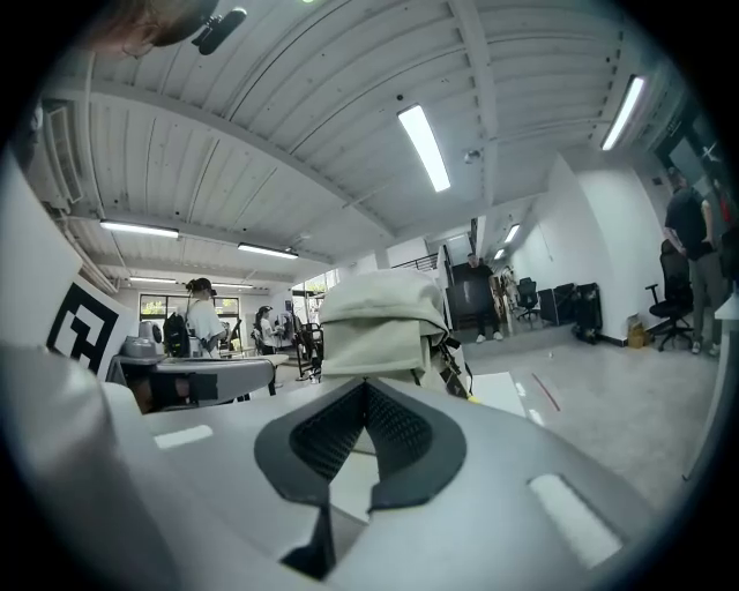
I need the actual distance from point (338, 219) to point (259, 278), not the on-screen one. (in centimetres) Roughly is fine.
286 centimetres
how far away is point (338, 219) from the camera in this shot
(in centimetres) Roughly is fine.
296 centimetres
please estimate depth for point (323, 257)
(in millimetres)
4299 millimetres
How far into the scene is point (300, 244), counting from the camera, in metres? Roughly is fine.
3.53 metres
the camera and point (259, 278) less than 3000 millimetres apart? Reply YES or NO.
NO
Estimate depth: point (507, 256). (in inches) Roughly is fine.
162 inches
